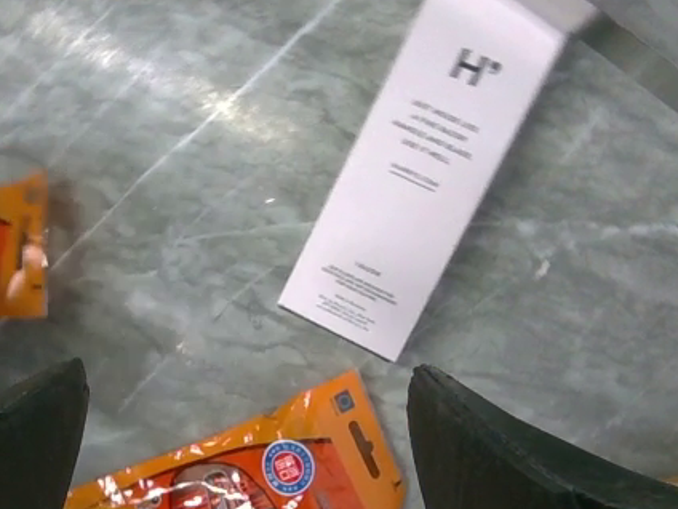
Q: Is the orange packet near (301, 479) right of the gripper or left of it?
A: right
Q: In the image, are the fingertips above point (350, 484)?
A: yes
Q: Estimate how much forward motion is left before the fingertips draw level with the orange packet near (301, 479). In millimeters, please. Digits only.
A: 39
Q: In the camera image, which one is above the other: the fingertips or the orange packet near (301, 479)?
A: the fingertips
